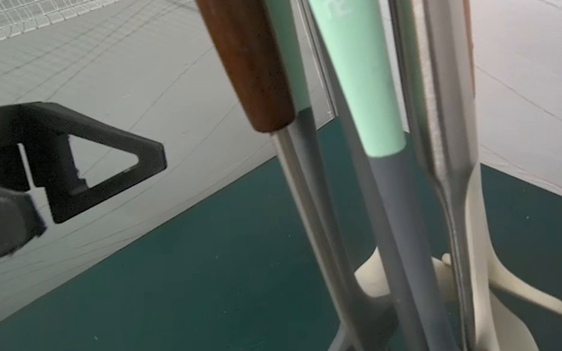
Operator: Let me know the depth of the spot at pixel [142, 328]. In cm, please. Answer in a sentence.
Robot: The depth of the spot at pixel [142, 328] is 55.7cm.
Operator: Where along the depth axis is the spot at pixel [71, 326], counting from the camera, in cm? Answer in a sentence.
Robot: The spot at pixel [71, 326] is at a depth of 60.9cm.
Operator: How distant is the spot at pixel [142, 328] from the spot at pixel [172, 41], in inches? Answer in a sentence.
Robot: Measured point to point, the spot at pixel [172, 41] and the spot at pixel [142, 328] are 15.9in apart.
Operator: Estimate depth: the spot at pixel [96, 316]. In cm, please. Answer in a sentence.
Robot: Along the camera's viewing axis, the spot at pixel [96, 316] is 60.6cm out.
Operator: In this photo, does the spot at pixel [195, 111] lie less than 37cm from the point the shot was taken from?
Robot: no
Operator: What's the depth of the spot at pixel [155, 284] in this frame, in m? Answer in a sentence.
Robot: Looking through the camera, the spot at pixel [155, 284] is about 0.618m away.
